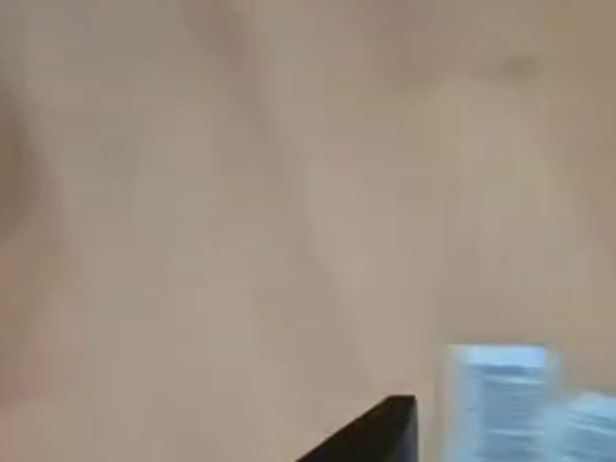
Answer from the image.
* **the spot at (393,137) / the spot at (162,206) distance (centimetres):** 9
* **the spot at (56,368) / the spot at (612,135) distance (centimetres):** 22
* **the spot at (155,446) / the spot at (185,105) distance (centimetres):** 13
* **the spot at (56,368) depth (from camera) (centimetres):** 30
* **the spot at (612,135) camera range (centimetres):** 25
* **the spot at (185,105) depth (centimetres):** 31
